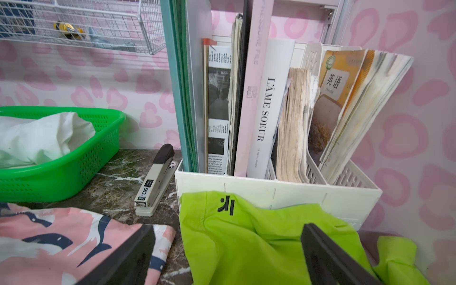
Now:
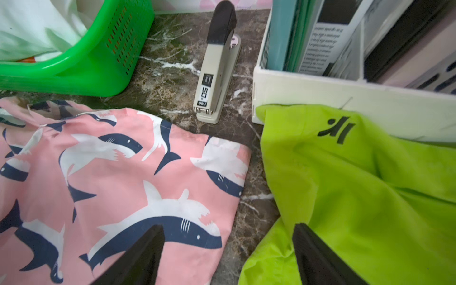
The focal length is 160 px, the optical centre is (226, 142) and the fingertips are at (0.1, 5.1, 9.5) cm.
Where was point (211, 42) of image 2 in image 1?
[155, 163]
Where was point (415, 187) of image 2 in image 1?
[269, 232]
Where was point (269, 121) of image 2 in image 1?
[184, 201]
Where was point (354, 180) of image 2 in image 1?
[239, 236]
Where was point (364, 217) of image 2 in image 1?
[248, 262]
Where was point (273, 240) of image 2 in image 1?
out of view
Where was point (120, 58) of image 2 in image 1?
[82, 171]
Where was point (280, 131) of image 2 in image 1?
[189, 206]
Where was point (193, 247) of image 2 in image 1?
out of view
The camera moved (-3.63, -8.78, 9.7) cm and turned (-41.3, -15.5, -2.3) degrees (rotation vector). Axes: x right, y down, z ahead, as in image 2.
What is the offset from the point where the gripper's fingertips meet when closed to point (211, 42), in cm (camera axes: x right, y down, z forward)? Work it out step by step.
Match in image 1: (155, 163)
Lens distortion: small
Without the rotation = (155, 163) rotated by (41.3, 15.5, 2.3) degrees = (197, 35)
Shift in x = 197 − 211 = -14 px
Pixels from centre = 197 − 226 = -29 px
Depth = (focal length × move right − pixels from centre × move ahead) / shift = (160 × (-3.63) − (-29) × 9.7) / (-14) = (-580.8 − (-281.3)) / (-14) = -299.5 / (-14) = 21.4 cm
Right of the camera ≈ -2.0 cm
Down from the camera ≈ -12.5 cm
Offset = (right, down, depth) − fingertips = (-2.0, -12.5, 21.4) − (0.1, 5.1, 9.5) = (-2.1, -17.6, 11.9) cm
Would the fingertips close on that exact spot? no
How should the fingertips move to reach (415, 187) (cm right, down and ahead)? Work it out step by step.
Match in image 1: (269, 232)
Lens distortion: small
Without the rotation = (269, 232) rotated by (41.3, 15.5, 2.3) degrees = (312, 113)
Shift in x = 312 − 415 = -103 px
Pixels from centre = 312 − 226 = 86 px
Depth = (focal length × move right − pixels from centre × move ahead) / shift = (160 × (-3.63) − 86 × 9.7) / (-103) = (-580.8 − 834.2) / (-103) = -1415 / (-103) = 13.7 cm
Right of the camera ≈ 16.3 cm
Down from the camera ≈ 3.6 cm
Offset = (right, down, depth) − fingertips = (16.3, 3.6, 13.7) − (0.1, 5.1, 9.5) = (16.2, -1.5, 4.2) cm
Would the fingertips close on that exact spot? no
